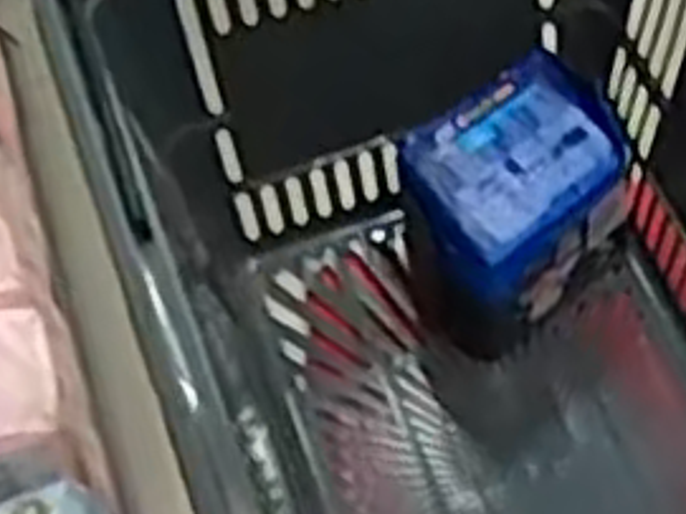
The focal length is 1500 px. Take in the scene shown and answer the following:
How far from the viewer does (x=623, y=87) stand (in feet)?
2.691

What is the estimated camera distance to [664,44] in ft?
2.492

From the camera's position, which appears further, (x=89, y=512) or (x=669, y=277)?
(x=89, y=512)

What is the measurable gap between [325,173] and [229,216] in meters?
0.060

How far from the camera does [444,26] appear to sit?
2.650 feet

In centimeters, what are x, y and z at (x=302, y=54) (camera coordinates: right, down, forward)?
(-2.1, -10.5, 77.8)

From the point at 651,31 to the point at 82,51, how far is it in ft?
0.942

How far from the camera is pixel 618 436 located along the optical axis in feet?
2.657

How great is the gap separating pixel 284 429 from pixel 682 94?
0.907ft

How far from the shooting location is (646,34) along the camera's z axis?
2.538 ft

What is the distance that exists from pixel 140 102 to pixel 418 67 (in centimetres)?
15.7

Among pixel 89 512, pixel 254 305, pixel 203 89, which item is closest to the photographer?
pixel 203 89

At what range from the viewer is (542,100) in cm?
78.4

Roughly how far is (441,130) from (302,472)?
196mm

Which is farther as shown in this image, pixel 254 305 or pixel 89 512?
pixel 89 512

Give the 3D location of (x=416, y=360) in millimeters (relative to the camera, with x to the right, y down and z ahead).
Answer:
(41, 57, 836)

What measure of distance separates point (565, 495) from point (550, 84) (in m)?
0.219

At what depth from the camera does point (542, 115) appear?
78.2cm

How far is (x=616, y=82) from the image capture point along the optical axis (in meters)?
0.828

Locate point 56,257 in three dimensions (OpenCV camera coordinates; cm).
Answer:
(-21.1, -0.1, 115.1)

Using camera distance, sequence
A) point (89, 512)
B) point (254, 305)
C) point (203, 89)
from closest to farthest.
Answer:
point (203, 89) < point (254, 305) < point (89, 512)

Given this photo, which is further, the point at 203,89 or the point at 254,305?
the point at 254,305

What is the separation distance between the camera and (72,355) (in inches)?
44.41
